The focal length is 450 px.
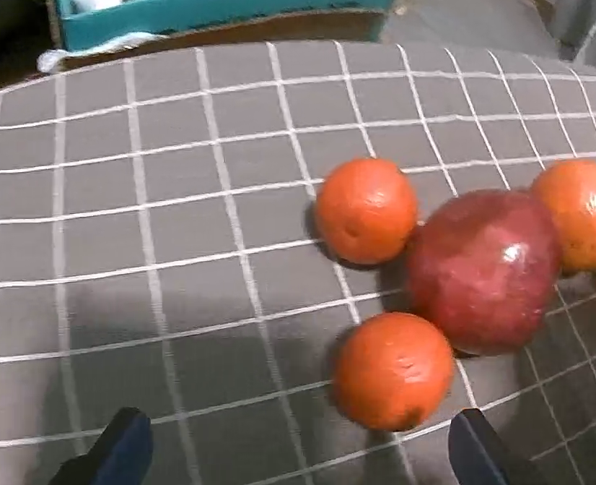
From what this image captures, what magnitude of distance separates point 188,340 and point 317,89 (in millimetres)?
156

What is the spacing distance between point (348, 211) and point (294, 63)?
4.56 inches

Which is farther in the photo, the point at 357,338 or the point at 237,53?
the point at 237,53

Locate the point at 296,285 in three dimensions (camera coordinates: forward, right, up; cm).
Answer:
(19.4, 0.0, -1.9)

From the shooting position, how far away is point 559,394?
0.601ft

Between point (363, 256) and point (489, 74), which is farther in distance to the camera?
point (489, 74)

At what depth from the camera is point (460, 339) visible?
0.15m

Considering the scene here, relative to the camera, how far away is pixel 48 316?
0.16 m

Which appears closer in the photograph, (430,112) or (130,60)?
(130,60)

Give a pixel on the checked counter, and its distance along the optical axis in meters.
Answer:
(156, 238), 0.191 meters

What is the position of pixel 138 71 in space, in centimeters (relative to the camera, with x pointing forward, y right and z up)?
(22.6, -8.9, 9.8)

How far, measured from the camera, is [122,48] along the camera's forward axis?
34.7 cm

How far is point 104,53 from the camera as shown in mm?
343

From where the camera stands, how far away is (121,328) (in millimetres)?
166

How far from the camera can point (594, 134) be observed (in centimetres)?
28.2

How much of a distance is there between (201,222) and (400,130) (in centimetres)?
12.7

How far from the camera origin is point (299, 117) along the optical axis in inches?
9.36

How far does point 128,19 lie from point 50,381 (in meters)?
0.32
